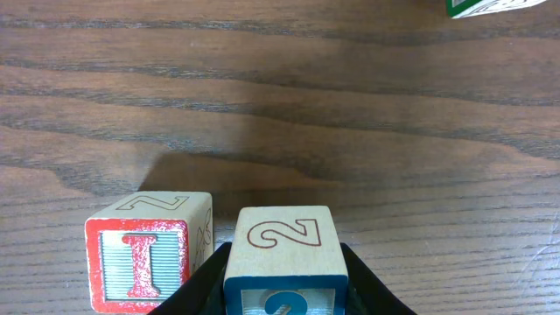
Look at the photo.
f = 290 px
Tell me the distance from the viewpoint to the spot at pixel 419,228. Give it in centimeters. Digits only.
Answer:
11.4
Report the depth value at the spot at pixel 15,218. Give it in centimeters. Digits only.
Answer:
11.0
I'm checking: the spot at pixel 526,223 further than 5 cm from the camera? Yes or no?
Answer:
yes
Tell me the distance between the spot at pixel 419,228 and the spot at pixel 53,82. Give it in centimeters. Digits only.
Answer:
15.0
